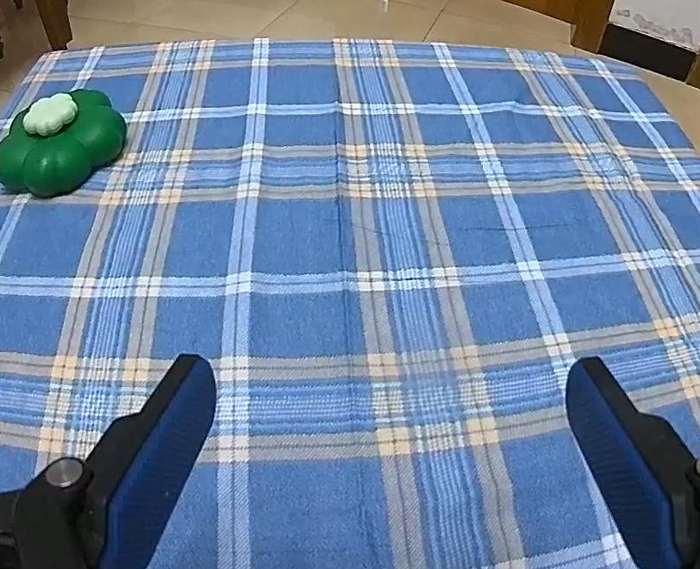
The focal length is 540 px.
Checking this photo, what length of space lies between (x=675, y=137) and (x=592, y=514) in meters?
0.317

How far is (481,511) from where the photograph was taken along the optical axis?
19.9 cm

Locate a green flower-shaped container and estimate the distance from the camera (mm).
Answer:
(60, 143), 291 mm

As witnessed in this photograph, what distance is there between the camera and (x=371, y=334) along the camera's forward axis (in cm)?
25.1

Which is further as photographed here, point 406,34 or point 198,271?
point 406,34

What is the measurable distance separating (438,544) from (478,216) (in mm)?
184

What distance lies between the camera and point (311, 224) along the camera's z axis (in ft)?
0.962

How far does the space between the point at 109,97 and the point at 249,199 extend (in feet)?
0.563

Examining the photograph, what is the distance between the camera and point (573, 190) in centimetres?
31.7

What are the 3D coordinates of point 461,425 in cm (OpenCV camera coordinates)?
(4.7, 6.2, 22.4)

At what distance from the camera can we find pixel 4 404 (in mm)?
216

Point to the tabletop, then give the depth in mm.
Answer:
(367, 202), 304 mm

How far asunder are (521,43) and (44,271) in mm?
1723

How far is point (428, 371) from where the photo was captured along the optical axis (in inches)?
9.44

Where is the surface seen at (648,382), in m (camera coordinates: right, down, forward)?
(0.145, 0.052, 0.233)

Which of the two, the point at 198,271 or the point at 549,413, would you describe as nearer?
the point at 549,413

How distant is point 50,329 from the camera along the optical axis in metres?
0.243

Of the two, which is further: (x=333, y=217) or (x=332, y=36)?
(x=332, y=36)

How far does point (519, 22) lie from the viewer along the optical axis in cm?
169.4
